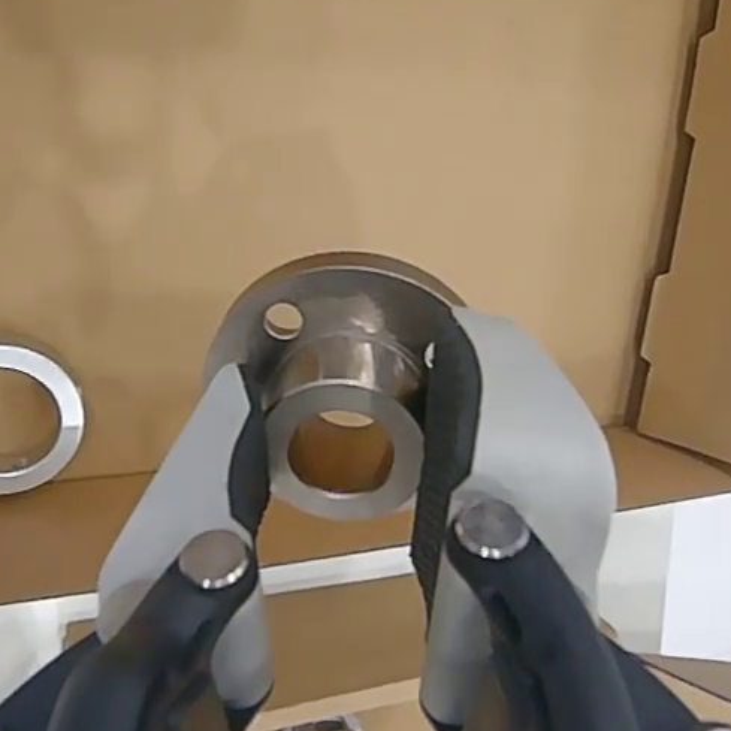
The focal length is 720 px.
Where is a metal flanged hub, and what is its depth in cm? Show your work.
Position in the image: (331, 337)
Endpoints: (294, 503), (351, 253)
Size in pixels = sqrt((351 - 294)^2 + (503 - 253)^2) = 256 px
Physical size: about 4.3 cm
Depth = focal length * physical size / size in pixels = 720 * 4.3 / 256 = 12.1 cm
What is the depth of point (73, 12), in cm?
20.8
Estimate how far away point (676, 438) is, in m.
0.310
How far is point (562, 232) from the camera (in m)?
0.290
